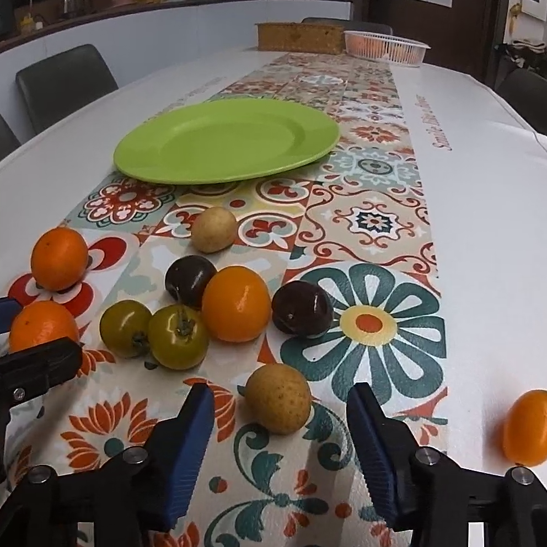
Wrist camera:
Prompt: If you stood behind the lens, would the small tan fruit at (279, 398) be on your right compared to the lone kumquat?
Response: no

Prompt: In the camera image, is it false that the lone kumquat isn't on the small tan fruit at (279, 398)'s right?
Response: yes

